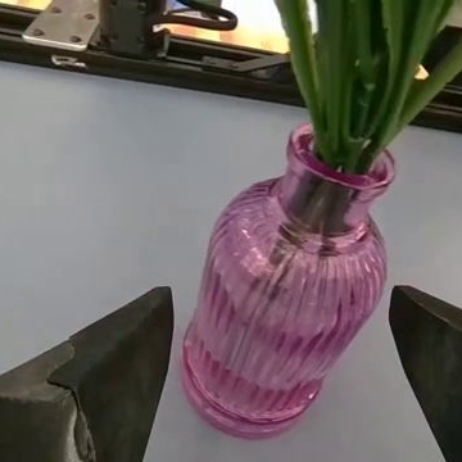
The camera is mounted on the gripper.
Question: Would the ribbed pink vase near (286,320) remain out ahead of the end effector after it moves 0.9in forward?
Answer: nope

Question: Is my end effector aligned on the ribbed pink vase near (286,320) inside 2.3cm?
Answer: yep

